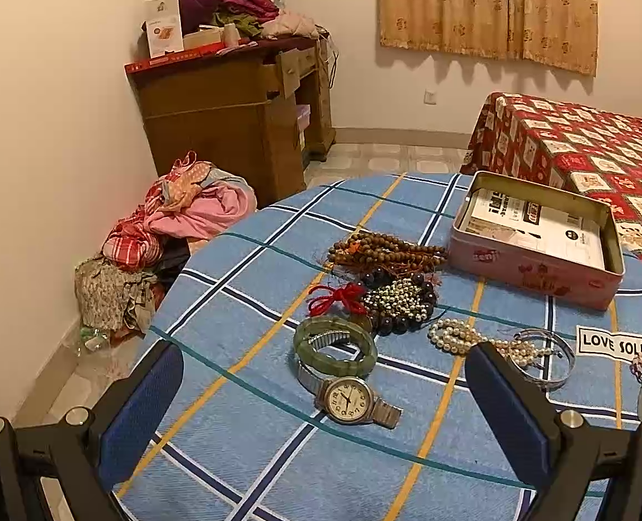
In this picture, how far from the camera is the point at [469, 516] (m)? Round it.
0.15 m
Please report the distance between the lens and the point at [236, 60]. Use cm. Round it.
101 cm
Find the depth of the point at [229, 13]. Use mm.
1180 mm
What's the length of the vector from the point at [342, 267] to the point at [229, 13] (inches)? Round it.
56 in
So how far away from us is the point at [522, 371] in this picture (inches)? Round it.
9 in
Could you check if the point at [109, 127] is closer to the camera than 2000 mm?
Yep
